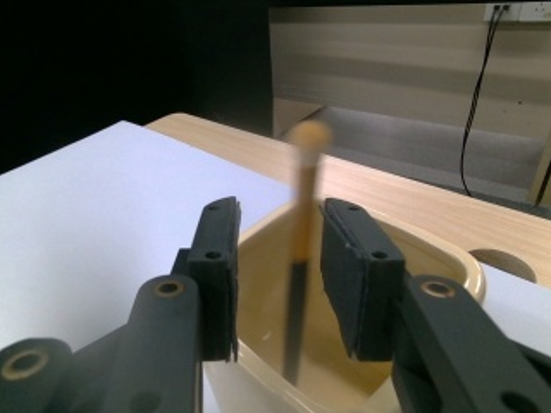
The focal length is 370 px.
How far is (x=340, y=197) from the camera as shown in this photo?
0.381m

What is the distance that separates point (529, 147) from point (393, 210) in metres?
1.219

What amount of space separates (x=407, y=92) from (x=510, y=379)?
1459mm

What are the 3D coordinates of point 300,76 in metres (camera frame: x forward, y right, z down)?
(1.622, 0.105, -0.561)

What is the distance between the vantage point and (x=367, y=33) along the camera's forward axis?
53.12 inches

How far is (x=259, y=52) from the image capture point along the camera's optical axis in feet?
4.127

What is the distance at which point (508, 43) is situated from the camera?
111.3 centimetres

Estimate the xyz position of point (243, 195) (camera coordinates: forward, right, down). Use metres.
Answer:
(0.374, -0.033, -0.011)

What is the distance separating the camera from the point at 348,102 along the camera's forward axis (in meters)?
1.550

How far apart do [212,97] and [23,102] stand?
1.780ft

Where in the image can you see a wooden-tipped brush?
(302, 233)

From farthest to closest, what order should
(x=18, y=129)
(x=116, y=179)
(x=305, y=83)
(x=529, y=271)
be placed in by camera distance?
(x=305, y=83), (x=18, y=129), (x=116, y=179), (x=529, y=271)

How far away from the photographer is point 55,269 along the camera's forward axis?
1.020ft

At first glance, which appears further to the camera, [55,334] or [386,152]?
[386,152]

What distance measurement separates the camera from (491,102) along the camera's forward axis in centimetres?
122.2

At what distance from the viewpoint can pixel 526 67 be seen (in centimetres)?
112.4

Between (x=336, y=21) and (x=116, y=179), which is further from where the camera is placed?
(x=336, y=21)
